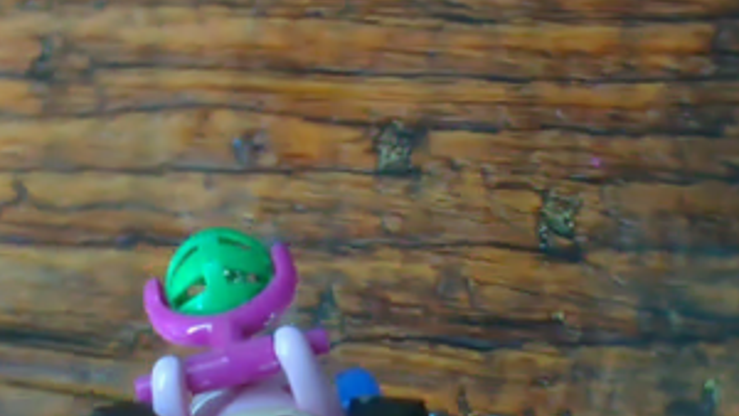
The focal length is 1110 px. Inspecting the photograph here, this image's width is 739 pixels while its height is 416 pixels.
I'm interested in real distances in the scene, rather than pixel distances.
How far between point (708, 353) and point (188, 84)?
0.254 meters

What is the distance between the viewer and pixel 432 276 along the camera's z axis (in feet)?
1.616

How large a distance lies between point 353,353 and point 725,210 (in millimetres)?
171

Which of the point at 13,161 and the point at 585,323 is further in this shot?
the point at 585,323

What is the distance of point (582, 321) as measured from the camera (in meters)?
0.501

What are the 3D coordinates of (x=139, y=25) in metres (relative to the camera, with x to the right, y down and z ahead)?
(-0.097, -0.077, 0.460)

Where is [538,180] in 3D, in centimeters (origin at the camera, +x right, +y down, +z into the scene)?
(7.2, -1.2, 48.6)

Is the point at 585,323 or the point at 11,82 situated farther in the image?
the point at 585,323

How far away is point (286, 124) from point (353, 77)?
0.114 feet

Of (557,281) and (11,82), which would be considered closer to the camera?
(11,82)

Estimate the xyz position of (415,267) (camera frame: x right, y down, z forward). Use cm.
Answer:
(2.0, 2.5, 49.1)

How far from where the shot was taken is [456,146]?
1.576ft

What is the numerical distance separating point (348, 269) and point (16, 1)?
18.3cm

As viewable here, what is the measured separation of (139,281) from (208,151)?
6.6 centimetres

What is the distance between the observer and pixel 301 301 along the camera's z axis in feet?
1.612

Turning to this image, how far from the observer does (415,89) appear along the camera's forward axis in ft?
1.554

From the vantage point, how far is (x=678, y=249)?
0.497 metres

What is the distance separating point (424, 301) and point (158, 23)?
167 mm

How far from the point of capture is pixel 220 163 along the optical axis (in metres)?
0.475

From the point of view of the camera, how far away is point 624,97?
0.480 metres

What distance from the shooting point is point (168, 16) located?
45.9cm
